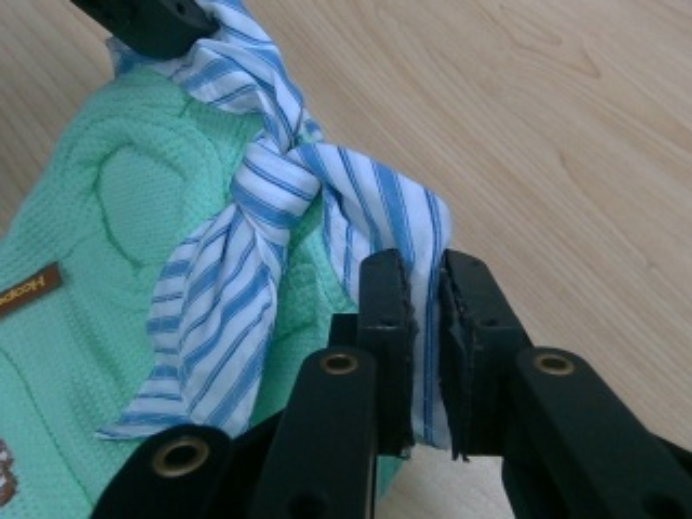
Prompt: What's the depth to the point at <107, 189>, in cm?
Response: About 14.4 cm

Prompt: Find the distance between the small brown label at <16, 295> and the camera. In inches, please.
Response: About 6.4 in

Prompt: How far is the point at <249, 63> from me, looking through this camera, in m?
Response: About 0.104 m

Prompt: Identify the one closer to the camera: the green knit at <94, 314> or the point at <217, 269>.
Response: The point at <217, 269>

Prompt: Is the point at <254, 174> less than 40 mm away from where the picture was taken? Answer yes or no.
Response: No

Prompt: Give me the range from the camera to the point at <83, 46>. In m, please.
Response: About 0.226 m

